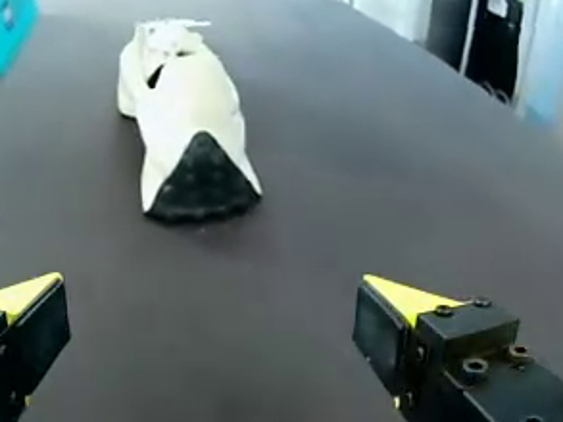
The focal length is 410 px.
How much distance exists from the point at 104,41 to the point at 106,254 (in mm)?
463

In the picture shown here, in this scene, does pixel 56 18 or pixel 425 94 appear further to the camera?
pixel 56 18

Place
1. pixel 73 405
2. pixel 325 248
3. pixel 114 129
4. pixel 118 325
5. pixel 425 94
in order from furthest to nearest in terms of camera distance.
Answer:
1. pixel 425 94
2. pixel 114 129
3. pixel 325 248
4. pixel 118 325
5. pixel 73 405

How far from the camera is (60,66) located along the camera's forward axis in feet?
1.672

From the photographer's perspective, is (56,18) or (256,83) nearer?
(256,83)

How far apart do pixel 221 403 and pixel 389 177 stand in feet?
0.765

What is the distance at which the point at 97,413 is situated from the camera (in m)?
0.191

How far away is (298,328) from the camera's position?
24.5cm

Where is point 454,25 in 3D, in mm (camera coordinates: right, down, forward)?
(1018, -974, 1979)

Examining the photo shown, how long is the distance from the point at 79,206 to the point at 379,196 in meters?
0.248

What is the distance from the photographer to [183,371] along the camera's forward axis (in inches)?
8.61

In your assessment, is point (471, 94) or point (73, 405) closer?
point (73, 405)

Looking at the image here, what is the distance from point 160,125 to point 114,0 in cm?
72.0

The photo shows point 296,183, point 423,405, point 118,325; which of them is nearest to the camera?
point 423,405

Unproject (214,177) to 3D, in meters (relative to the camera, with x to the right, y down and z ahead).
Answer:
(-0.046, -0.023, 0.276)

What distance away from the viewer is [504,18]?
1.752 metres

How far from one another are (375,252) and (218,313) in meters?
0.119

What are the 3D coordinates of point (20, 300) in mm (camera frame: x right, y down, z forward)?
(-59, 24, 79)

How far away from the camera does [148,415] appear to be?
0.196 meters

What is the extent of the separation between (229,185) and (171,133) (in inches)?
2.29

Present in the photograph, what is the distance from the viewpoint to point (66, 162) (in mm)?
348

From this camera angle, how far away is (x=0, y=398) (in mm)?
63

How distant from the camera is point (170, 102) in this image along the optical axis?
24.7 cm
